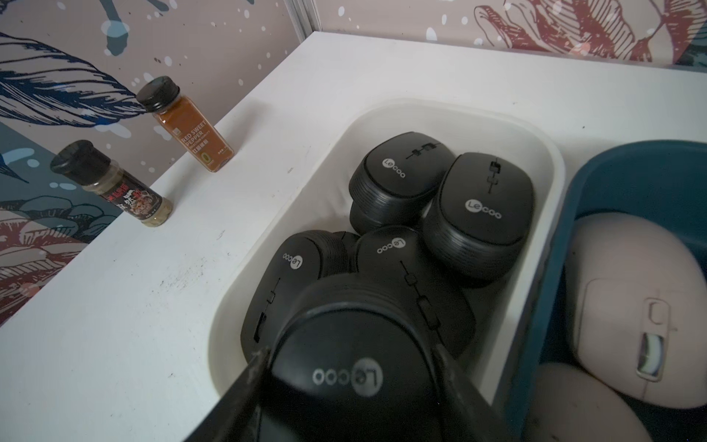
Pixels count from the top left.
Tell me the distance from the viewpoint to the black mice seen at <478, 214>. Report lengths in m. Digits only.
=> 0.150
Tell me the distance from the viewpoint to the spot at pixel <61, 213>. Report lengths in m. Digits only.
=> 0.362
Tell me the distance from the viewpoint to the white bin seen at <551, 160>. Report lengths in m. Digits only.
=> 0.154
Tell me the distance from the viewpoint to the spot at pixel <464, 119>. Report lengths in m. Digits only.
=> 0.192
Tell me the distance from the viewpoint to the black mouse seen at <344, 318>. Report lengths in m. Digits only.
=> 0.078
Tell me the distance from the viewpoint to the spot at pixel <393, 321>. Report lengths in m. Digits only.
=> 0.078
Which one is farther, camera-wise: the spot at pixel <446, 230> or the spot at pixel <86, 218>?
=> spot at pixel <86, 218>
